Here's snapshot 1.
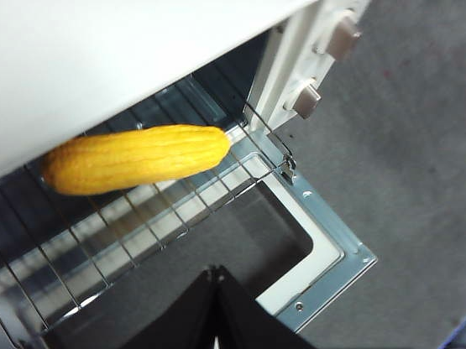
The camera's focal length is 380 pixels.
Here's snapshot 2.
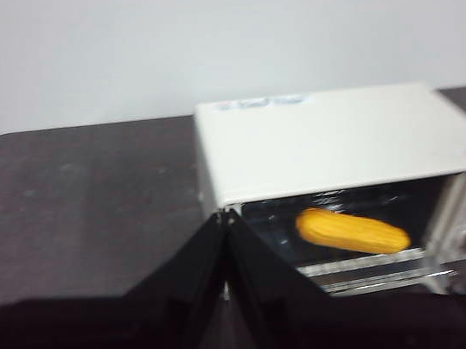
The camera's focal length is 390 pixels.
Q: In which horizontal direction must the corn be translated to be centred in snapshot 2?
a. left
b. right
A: a
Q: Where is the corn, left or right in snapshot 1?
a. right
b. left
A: b
